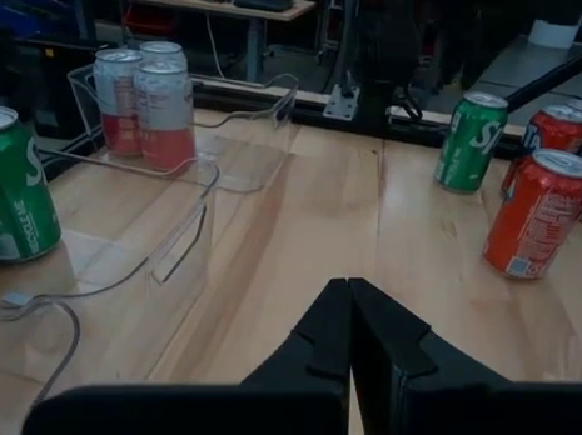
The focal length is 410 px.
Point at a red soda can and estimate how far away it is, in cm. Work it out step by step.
Position in the image: (118, 61)
Opposite edges: (115, 152), (117, 49)
Span in pixels = √((117 - 115)² + (152 - 49)²) = 103 px
Physical span ≈ 12.7 cm
Depth = focal length · physical span / span in pixels = 410 · 12.7 / 103 = 50.6 cm
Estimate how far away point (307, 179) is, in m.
0.55
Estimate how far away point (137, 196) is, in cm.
47.0
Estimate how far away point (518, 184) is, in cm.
37.9
